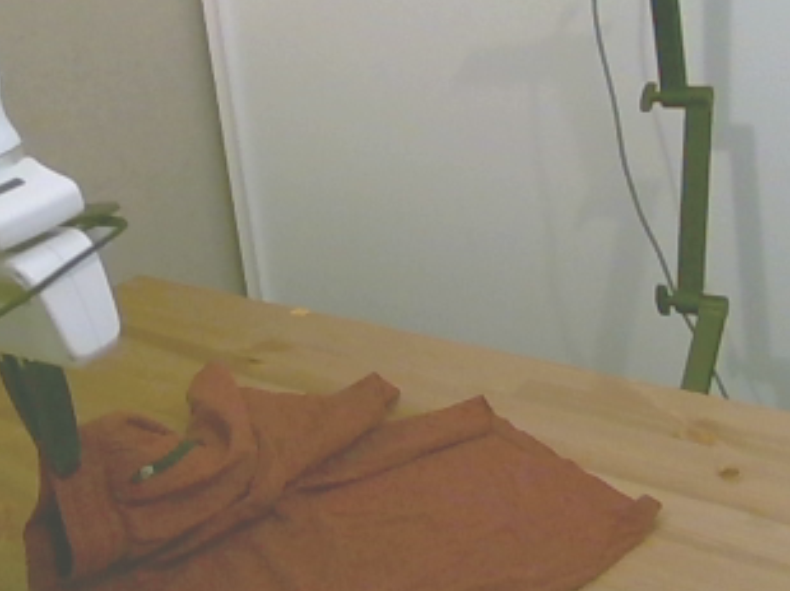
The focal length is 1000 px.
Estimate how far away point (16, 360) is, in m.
0.645
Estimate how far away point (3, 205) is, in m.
0.570
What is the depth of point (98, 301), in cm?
58.2
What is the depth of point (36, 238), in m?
0.579
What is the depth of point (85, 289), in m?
0.577
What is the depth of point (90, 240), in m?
0.587
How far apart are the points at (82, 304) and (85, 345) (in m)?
0.023
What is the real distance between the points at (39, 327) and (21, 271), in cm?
4.4
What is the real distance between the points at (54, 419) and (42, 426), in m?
0.010
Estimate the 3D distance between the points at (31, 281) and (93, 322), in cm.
4.4
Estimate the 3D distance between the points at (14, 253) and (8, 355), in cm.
11.6
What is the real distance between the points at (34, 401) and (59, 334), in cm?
10.4
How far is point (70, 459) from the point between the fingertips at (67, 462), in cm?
1.0
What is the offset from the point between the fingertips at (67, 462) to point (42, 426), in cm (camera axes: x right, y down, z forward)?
-1.2, -3.0, -2.2
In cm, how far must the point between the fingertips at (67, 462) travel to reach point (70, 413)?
3.9
